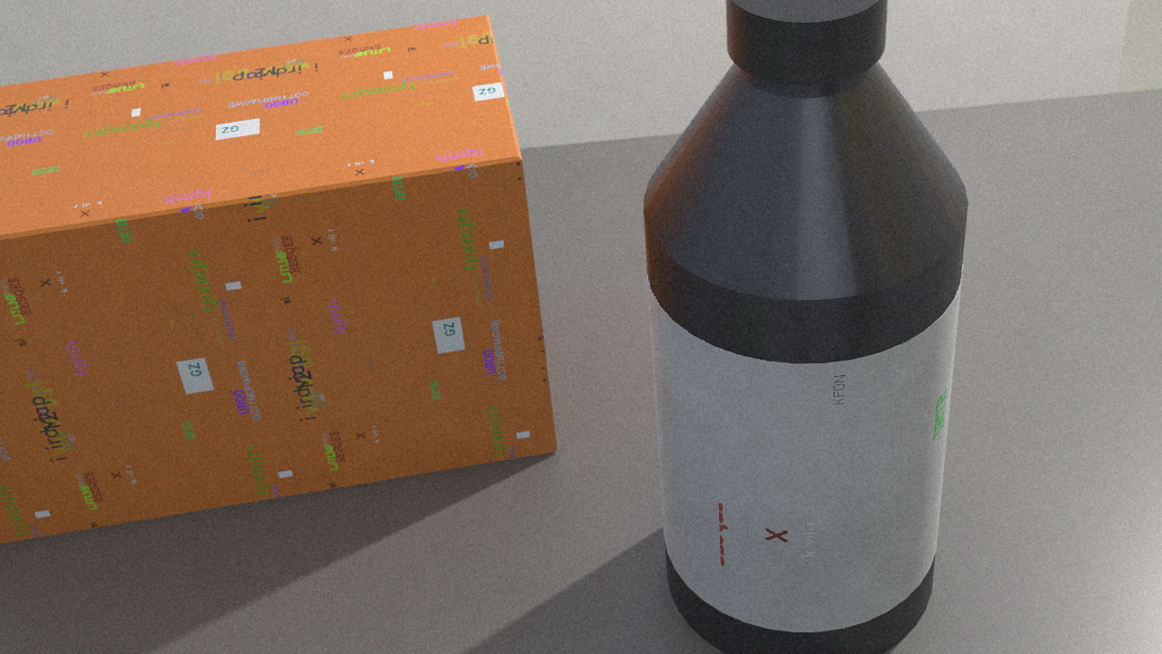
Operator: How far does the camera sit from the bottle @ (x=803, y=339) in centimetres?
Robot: 31.2 cm
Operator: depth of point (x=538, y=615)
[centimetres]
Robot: 39.8 cm
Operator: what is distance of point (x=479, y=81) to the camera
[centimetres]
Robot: 40.6 cm
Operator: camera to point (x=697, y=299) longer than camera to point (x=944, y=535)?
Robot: No
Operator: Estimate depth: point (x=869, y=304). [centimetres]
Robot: 30.8 cm
